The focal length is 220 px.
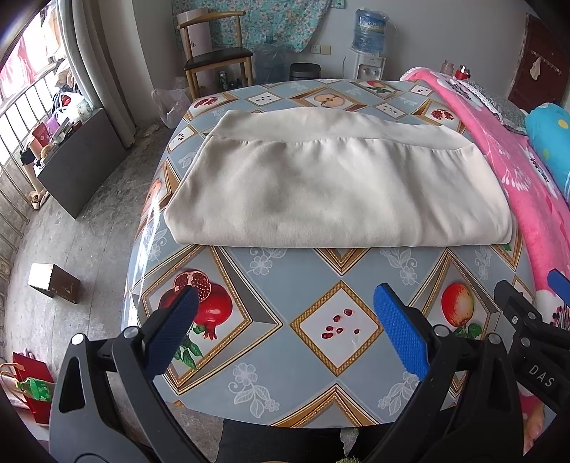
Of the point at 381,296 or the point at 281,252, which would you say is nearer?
the point at 381,296

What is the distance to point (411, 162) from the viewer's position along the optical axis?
265 millimetres

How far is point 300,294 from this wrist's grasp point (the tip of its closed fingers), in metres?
0.081

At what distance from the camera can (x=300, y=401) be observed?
14.8 centimetres

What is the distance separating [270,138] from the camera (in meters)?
0.304

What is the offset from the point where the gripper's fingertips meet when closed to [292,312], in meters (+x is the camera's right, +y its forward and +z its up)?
(0.006, 0.064, -0.046)

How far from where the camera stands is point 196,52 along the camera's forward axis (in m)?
1.124

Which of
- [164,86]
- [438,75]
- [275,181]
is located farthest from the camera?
[164,86]

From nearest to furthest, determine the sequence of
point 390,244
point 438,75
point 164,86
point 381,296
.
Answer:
point 381,296
point 390,244
point 438,75
point 164,86

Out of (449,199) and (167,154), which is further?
(167,154)

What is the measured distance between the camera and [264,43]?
4.086 feet

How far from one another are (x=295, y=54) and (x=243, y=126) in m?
1.694

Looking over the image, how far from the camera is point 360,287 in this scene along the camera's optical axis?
0.206 metres

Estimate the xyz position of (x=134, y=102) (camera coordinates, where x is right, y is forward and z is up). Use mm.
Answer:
(-1131, 1135, 929)

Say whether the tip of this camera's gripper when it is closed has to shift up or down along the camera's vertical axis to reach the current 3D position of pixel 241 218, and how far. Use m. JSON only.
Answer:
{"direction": "up", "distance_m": 0.044}

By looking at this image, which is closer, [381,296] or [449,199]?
[381,296]

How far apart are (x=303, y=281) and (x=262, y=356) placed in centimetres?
8.4

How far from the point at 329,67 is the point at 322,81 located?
148.6 centimetres

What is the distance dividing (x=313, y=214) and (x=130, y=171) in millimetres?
1294

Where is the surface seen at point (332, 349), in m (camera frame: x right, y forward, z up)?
(0.041, 0.173, -0.111)

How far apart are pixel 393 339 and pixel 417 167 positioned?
26.0 cm

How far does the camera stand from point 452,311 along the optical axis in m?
0.181

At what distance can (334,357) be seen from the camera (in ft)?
0.554

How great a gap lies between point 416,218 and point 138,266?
0.328 metres

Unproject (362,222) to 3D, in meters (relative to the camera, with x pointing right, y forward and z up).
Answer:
(0.077, 0.213, 0.005)

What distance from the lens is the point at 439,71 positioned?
1336 mm

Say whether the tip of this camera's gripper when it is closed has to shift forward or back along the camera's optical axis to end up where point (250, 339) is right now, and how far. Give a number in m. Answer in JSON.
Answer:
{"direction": "forward", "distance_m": 0.050}
